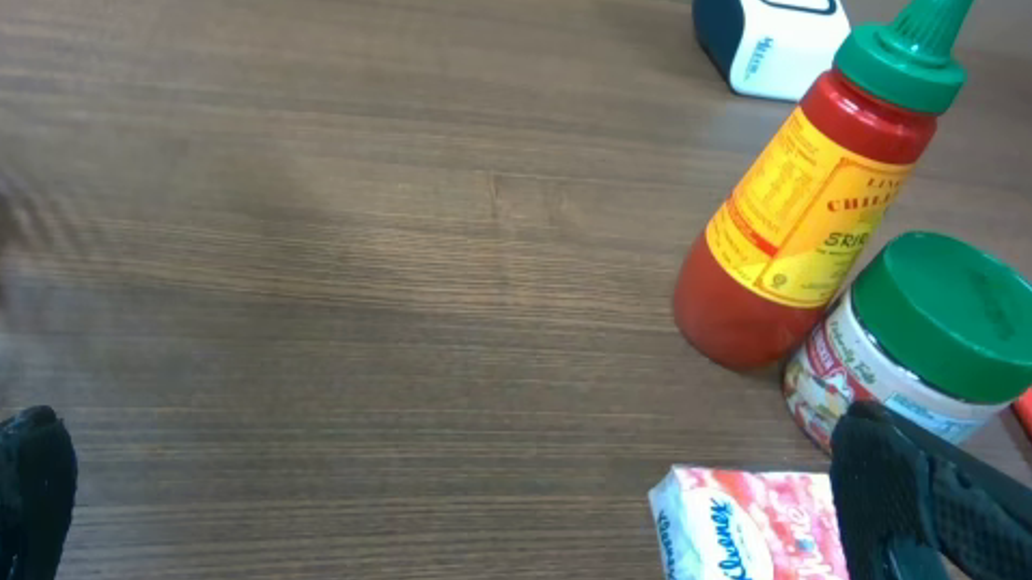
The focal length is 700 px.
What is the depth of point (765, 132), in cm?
48.9
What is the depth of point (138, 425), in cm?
24.8
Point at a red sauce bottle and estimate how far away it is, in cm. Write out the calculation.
Location: (791, 227)
Edge pixels: (787, 122), (891, 199)
Apparent size = √((891 - 787)² + (199 - 122)²) = 129 px
True size ≈ 4.7 cm
Distance from the camera = focal length × true size / apparent size = 700 × 4.7 / 129 = 25.5 cm
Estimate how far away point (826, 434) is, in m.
0.286
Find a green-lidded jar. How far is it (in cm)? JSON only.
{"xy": [938, 337], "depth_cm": 24.2}
